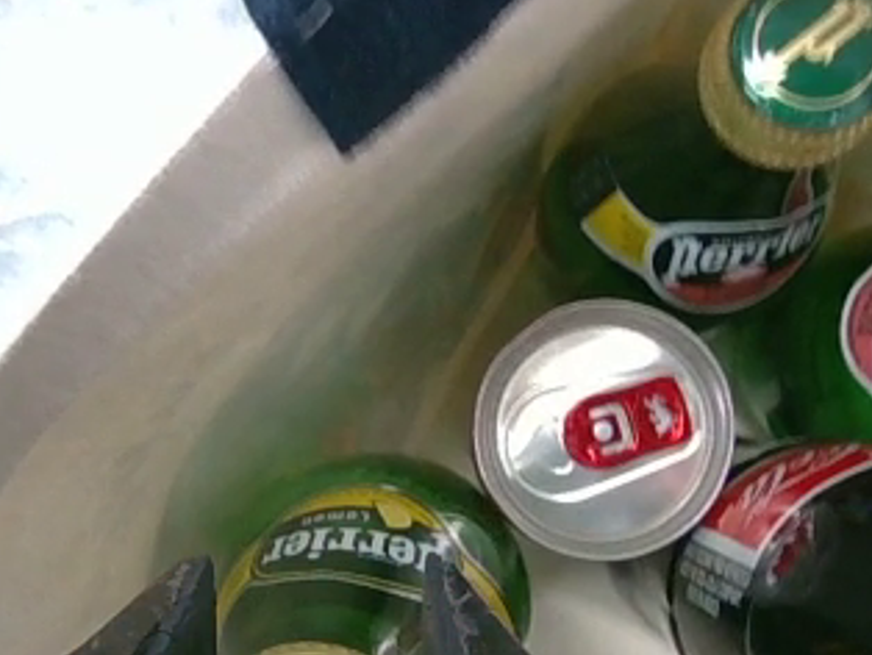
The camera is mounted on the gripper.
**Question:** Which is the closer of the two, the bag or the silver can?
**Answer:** the bag

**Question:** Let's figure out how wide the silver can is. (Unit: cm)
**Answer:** roughly 5.2 centimetres

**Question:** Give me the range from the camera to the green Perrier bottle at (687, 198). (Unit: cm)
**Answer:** roughly 21.3 centimetres

